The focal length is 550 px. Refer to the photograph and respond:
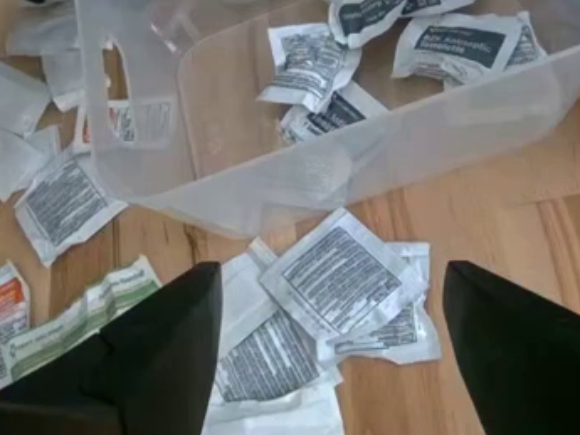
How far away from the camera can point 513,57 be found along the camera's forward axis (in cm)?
23.7

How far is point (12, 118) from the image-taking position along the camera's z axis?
317mm

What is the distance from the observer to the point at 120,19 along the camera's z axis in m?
0.253

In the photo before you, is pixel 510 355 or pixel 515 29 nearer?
pixel 510 355

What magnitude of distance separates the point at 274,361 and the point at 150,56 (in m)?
0.170

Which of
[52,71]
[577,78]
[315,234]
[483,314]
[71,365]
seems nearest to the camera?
[71,365]

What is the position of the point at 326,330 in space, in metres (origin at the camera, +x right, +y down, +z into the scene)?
(0.015, 0.046, 0.229)

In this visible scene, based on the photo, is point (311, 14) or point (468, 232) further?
point (311, 14)

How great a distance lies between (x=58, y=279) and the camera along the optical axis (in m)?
0.278

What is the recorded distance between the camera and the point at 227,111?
282 mm

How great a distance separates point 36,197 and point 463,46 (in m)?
0.232

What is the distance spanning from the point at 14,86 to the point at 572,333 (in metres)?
0.335

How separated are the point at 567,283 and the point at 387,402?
0.085 meters

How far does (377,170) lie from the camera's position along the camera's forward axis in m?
0.218

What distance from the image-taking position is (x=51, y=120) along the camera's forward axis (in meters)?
0.313

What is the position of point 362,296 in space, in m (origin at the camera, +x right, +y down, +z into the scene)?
(0.030, 0.032, 0.228)

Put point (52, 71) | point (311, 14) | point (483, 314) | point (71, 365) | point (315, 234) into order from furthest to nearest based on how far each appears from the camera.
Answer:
1. point (52, 71)
2. point (311, 14)
3. point (315, 234)
4. point (483, 314)
5. point (71, 365)

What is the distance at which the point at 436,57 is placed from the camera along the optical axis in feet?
0.799

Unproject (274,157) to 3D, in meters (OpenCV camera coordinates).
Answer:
(-0.005, -0.020, 0.178)

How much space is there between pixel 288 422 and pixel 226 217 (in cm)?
8.6

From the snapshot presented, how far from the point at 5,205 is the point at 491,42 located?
0.266m

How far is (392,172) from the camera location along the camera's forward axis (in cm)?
22.5
